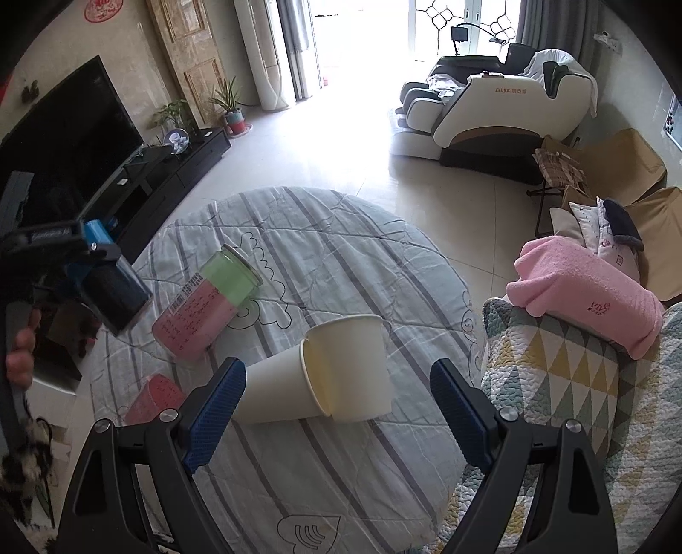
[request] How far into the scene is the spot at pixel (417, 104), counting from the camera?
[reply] The z-distance from the camera to the spot at pixel (417, 104) is 45.1in.
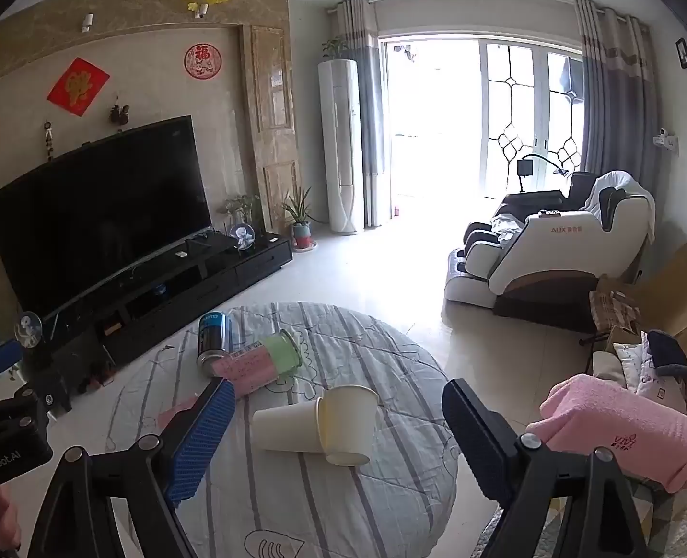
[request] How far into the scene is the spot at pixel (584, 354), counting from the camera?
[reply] The z-distance from the camera to the spot at pixel (584, 354) is 51.0in.
